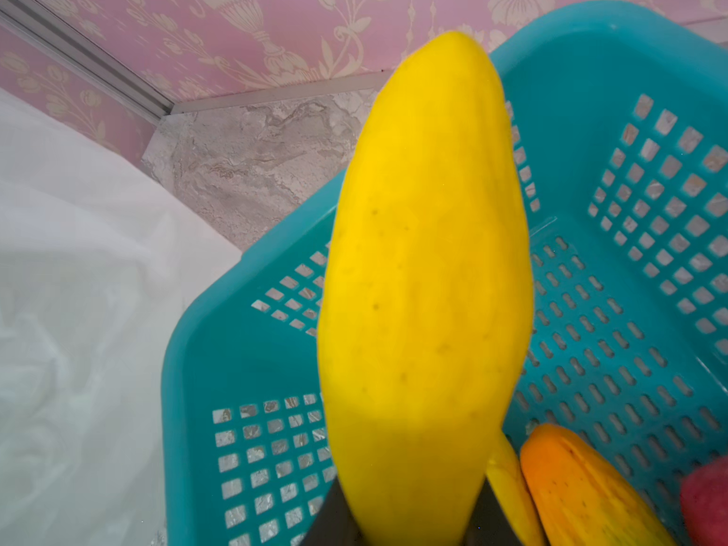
Operator: The gripper should point straight at the basket seen at <688, 171>. How far must it move in each in-plane direction? Use millimetres. A rough figure will do.
Robot: Right by 108 mm / up by 60 mm
Operator: The gripper should point straight at the yellow mango-shaped fruit seen at <522, 501>. How far must it move in each in-plane direction? Use millimetres. A rough figure will do.
Robot: Right by 50 mm / down by 63 mm
Operator: From this vantage point, how far off is the yellow mango-shaped fruit seen at <522, 501>? Use millimetres. A rough figure will do.
Robot: 137 mm
Operator: Would the basket seen at <688, 171> remain out ahead of the end effector after it moves 140 mm forward? Write 1 for yes and 0 for no.
Robot: 0
